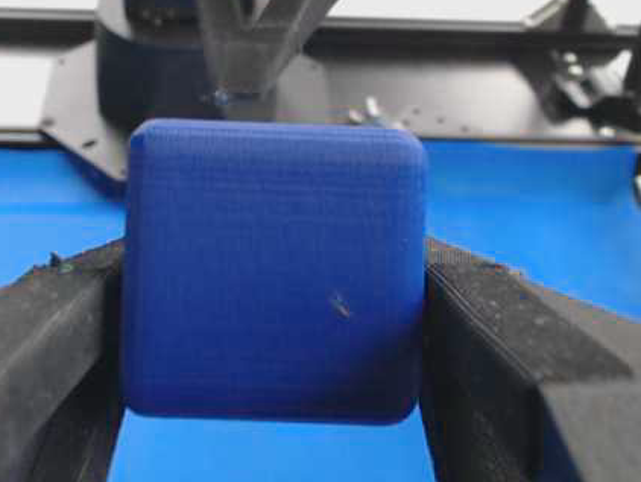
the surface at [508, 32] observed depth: 0.77 m
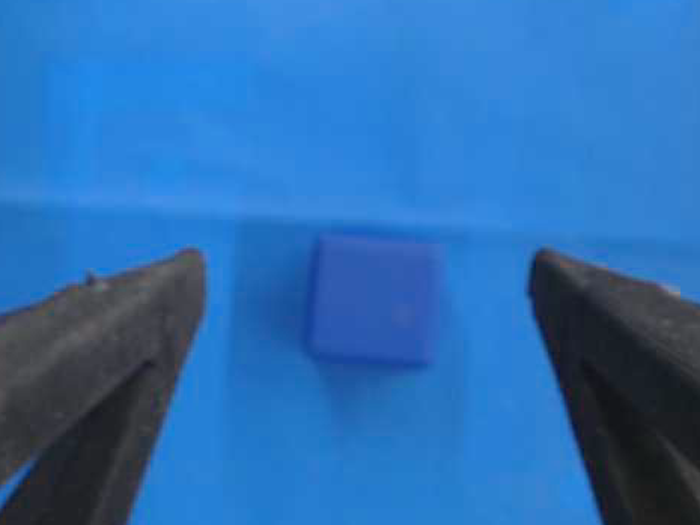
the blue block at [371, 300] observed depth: 0.29 m
